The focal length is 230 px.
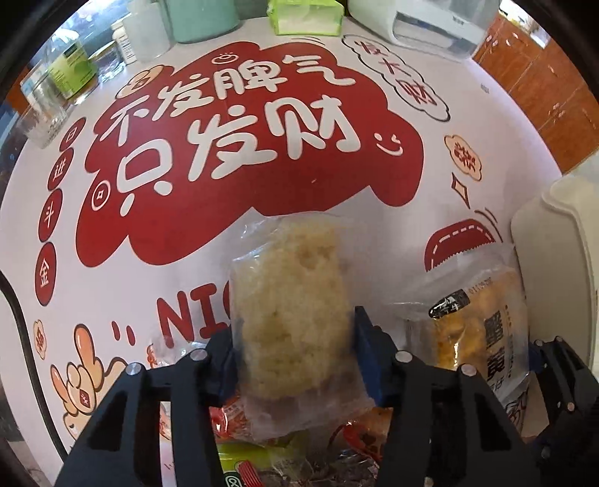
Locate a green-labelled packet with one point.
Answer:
[239, 468]

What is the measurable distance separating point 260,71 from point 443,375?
28.5 centimetres

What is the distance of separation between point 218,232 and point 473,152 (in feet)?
0.854

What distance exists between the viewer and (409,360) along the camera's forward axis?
71 mm

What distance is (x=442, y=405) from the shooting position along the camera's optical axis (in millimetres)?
60

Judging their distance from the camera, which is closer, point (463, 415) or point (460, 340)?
point (463, 415)

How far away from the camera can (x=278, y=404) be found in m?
0.085

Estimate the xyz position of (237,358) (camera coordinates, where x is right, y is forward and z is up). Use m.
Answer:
(-0.026, 0.089, -0.045)

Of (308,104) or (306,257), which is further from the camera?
(308,104)

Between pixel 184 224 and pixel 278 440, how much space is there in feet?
0.484

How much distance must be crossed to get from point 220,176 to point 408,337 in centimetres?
16.4

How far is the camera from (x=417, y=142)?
16.9 cm

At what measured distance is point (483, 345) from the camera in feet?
0.273

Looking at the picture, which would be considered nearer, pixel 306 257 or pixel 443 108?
pixel 306 257

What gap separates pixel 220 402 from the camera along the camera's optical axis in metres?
0.066

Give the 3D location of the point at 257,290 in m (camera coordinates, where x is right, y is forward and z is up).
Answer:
(-0.017, 0.094, -0.015)

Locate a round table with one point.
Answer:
(124, 284)

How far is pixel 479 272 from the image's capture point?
4.00 inches

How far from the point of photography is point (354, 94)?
0.181 metres
